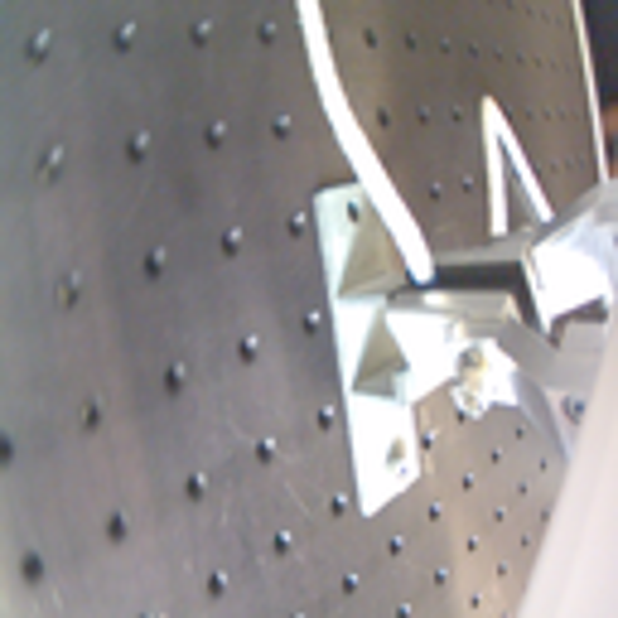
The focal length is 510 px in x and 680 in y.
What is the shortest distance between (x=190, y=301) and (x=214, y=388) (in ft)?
0.066

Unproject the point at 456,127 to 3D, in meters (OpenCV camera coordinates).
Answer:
(0.067, -0.062, 0.217)

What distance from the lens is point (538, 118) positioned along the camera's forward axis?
0.268m

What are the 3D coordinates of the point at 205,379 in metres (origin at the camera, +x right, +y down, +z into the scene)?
(-0.029, 0.014, 0.143)

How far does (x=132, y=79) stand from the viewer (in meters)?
0.131

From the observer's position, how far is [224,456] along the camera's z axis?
0.147 meters

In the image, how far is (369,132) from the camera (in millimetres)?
184

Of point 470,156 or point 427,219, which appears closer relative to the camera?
point 427,219

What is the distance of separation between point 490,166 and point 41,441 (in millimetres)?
208

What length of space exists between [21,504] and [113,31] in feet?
0.317

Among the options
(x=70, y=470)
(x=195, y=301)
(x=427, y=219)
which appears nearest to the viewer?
(x=70, y=470)

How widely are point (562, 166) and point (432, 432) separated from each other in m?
0.170

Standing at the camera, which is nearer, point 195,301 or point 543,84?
point 195,301

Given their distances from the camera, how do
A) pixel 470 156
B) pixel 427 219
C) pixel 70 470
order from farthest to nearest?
pixel 470 156 → pixel 427 219 → pixel 70 470

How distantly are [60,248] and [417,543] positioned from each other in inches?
6.16

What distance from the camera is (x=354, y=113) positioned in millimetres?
180

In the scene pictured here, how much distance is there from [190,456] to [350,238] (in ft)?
0.249

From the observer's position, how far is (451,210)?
8.39 inches

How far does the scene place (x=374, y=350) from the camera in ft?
0.579

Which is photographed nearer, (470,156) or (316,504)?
(316,504)

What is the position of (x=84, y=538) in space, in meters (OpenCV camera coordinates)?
(-0.058, 0.044, 0.121)

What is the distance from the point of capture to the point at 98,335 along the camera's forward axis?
125mm

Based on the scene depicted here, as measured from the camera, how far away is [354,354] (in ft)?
0.570
